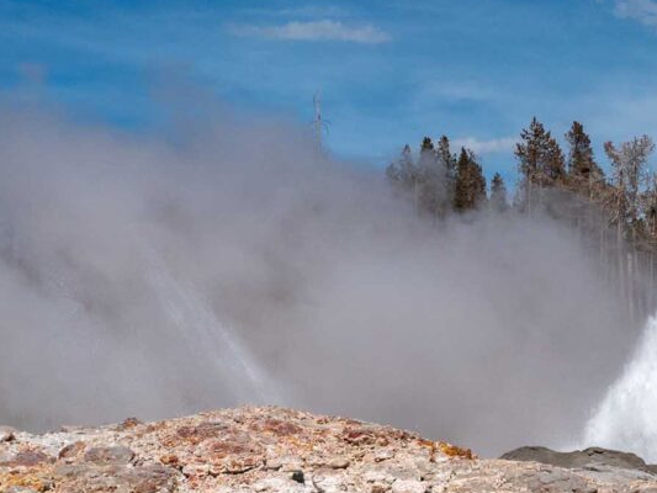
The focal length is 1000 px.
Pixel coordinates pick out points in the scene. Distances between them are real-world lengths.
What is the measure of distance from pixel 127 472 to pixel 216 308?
380 inches

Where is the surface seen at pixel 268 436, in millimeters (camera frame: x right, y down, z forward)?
(-540, 1721, 9093)

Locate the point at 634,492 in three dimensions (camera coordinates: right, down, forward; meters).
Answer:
(2.58, 2.08, 8.18)

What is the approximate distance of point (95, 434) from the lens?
31.2 feet

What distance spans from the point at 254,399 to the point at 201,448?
7969 mm

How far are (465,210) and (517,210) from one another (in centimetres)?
205

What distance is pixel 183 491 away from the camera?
25.4ft

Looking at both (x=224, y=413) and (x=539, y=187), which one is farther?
(x=539, y=187)

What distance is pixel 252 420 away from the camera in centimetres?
962

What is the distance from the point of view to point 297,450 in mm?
8797

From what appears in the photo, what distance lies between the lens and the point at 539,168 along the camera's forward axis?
4285 cm

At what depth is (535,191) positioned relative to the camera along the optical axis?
1582 inches

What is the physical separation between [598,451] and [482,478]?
10.9ft

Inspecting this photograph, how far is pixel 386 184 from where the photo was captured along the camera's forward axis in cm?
2162

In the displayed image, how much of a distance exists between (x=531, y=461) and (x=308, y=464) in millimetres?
2657

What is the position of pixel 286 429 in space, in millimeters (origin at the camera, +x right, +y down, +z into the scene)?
(-385, 1705, 9359)

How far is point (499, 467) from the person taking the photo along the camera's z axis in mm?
8588

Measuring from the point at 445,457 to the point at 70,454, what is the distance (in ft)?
10.6

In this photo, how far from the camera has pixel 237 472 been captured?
814cm
